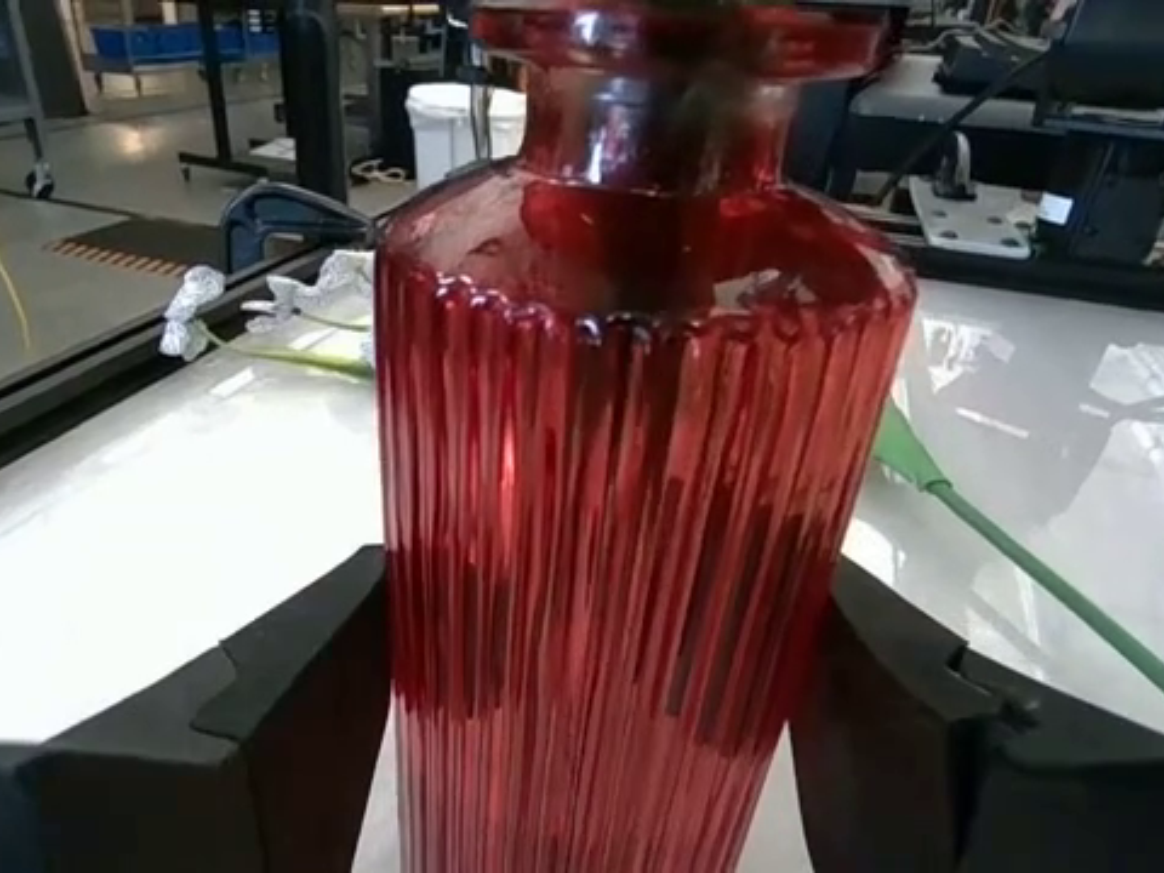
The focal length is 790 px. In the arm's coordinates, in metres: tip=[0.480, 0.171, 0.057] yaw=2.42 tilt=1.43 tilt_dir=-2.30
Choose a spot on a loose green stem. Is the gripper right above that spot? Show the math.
Loose green stem: pixel (1031, 563)
Spot straight below the gripper: (538, 860)
Error right in the picture ≈ 0.131 m
Error up in the picture ≈ 0.077 m
Picture right, in the arm's axes = (cos(yaw), sin(yaw)) = (cos(2.42), sin(2.42)) = (-0.751, 0.661)
Picture up, in the arm's axes = (-sin(yaw), cos(yaw)) = (-0.661, -0.751)
Move = error right * picture right + error up * picture up = 0.131 * (-0.751, 0.661) + 0.077 * (-0.661, -0.751) = (-0.149, 0.029) m
New position = tip + move = (0.480, 0.171) + (-0.149, 0.029) = (0.331, 0.200) m
Distance to move = sqrt((-0.149)^2 + 0.029^2) = 0.152 m
Lined up (within 0.02 m)? 0.152 >= 0.02, so no
